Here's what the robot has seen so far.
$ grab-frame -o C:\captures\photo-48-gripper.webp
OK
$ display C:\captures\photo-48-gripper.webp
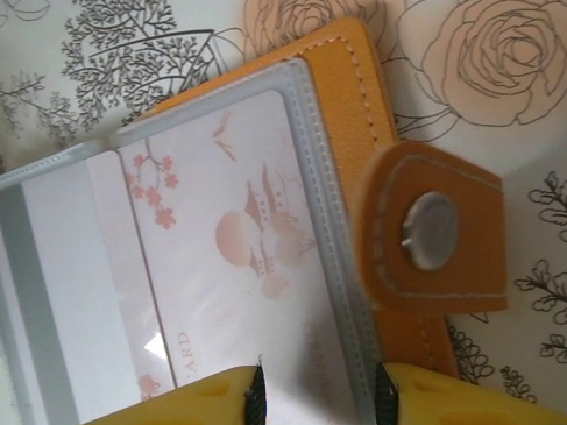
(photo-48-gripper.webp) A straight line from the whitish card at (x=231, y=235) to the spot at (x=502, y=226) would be 0.065 m long.
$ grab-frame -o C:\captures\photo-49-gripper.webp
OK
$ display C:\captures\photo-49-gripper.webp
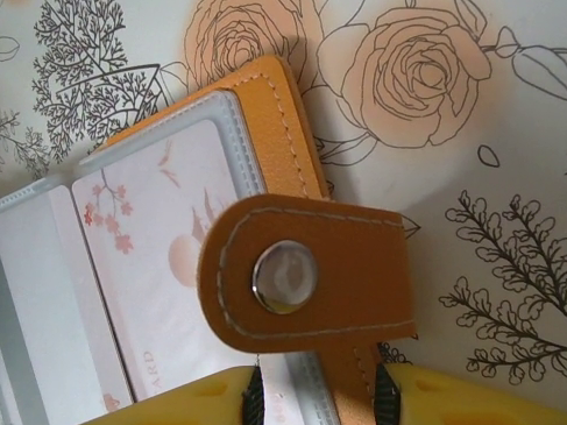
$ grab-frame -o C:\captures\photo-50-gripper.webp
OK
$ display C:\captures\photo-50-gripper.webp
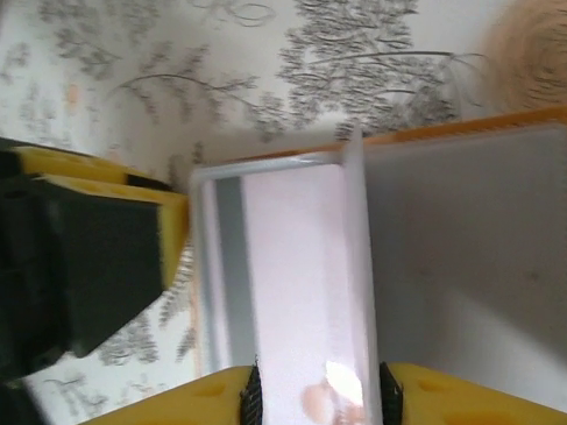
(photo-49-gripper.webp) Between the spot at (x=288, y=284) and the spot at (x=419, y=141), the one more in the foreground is the spot at (x=288, y=284).
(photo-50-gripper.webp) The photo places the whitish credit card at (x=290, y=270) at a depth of 0.144 m.
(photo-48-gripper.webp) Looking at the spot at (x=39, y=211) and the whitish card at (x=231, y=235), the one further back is the spot at (x=39, y=211).
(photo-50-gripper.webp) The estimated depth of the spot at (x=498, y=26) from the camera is 0.115 m.
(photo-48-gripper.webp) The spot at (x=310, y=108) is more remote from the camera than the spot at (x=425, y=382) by 0.022 m.
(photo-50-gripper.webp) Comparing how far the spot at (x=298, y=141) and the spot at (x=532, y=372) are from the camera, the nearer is the spot at (x=532, y=372).
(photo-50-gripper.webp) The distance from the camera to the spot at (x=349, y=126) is 0.147 m.
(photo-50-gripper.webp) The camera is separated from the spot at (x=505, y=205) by 0.105 m.
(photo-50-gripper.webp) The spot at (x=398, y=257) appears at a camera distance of 0.123 m.
